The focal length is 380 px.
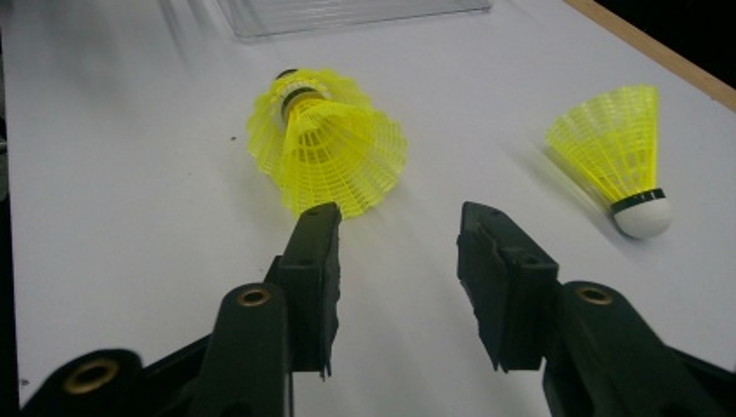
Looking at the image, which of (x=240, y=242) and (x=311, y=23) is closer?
(x=240, y=242)

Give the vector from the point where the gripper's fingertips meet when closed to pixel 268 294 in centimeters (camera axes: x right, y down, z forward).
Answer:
(-2.7, 0.9, -4.3)

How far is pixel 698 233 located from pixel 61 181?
0.364 m

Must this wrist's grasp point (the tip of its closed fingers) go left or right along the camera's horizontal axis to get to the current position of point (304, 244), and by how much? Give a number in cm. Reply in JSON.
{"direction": "left", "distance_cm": 2.2}

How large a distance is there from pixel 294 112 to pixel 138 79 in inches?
4.91

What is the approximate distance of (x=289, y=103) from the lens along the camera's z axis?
0.199m

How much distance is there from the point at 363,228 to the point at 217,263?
7.3cm

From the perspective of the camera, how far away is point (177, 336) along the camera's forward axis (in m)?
0.154

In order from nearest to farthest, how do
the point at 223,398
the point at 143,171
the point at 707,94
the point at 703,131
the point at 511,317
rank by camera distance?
the point at 223,398, the point at 511,317, the point at 143,171, the point at 703,131, the point at 707,94

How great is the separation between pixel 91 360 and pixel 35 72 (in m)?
0.261

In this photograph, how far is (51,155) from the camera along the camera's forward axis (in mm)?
198

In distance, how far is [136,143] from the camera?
0.211 metres

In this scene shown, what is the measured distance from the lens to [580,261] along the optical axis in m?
0.207

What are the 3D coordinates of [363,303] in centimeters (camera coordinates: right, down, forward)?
(-0.2, 4.4, 17.5)

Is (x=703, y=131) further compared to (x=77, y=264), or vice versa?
(x=703, y=131)

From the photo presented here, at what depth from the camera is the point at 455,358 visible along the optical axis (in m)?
0.165

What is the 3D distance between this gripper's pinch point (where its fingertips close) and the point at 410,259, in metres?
0.083

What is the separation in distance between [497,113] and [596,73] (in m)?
0.132

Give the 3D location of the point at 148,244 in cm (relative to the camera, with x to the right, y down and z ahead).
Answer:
(-10.3, 1.7, 17.6)

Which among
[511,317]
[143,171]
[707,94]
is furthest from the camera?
[707,94]

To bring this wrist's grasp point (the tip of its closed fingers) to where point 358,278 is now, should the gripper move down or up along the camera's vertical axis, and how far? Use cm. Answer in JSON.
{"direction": "down", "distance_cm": 2.7}

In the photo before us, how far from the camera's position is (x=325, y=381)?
5.98 inches

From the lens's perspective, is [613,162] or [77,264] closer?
[77,264]

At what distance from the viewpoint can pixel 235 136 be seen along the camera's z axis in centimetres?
22.5

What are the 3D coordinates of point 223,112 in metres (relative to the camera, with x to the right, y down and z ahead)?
(-0.090, -0.060, 0.236)

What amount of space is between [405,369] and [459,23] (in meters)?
0.314

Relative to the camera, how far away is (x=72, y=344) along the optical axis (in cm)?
14.7
